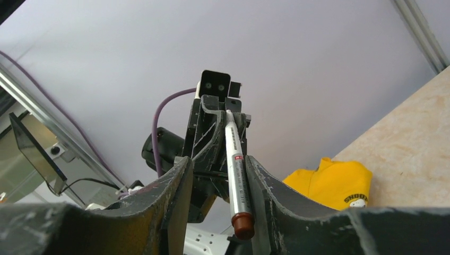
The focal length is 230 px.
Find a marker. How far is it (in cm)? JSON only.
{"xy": [242, 220], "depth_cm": 10.0}
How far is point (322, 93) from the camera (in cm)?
72.5
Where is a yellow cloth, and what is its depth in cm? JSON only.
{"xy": [335, 185], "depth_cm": 53.0}
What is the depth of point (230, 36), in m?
0.67
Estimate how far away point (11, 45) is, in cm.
64.7
